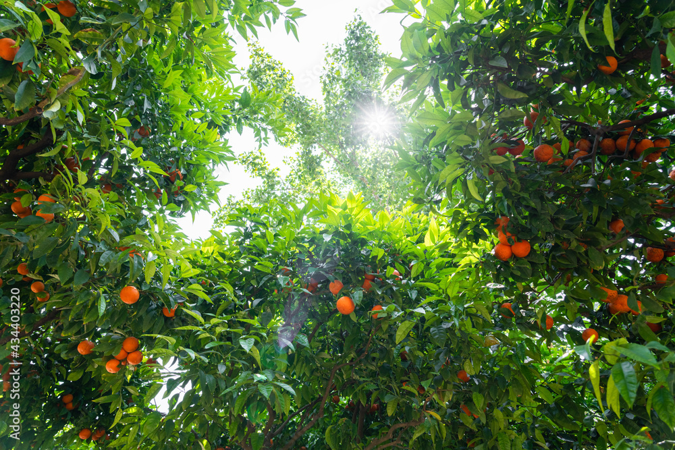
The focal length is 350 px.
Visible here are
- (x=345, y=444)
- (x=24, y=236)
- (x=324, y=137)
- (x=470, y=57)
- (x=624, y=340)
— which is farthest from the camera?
(x=324, y=137)

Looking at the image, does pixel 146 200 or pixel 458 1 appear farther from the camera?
pixel 146 200

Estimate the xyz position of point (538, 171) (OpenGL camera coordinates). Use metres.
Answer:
(0.80, 0.22, -1.40)

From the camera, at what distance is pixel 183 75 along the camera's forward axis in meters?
2.45

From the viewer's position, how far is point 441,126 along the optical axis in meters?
1.32

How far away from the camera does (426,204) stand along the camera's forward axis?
1.75 m

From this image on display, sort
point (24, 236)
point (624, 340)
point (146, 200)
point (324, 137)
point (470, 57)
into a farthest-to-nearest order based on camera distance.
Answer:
point (324, 137), point (146, 200), point (24, 236), point (470, 57), point (624, 340)

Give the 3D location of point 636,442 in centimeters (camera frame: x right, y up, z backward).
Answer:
(89, -65, -105)

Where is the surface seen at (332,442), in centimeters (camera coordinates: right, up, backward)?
(-3, -113, -180)

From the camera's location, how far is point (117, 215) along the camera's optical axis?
1.90 metres

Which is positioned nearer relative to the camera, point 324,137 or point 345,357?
point 345,357

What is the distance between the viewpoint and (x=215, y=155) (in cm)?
250

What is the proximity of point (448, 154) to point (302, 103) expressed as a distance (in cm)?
652

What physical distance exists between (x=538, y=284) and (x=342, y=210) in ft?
3.19

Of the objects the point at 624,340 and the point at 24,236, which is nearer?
the point at 624,340

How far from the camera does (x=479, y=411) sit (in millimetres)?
1535

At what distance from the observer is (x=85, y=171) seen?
6.01ft

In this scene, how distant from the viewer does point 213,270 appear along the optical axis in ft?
6.70

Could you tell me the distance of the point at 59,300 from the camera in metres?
1.56

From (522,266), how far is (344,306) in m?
0.76

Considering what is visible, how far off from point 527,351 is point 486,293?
31 cm

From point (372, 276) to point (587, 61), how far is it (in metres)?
1.22

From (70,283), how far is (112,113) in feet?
3.15
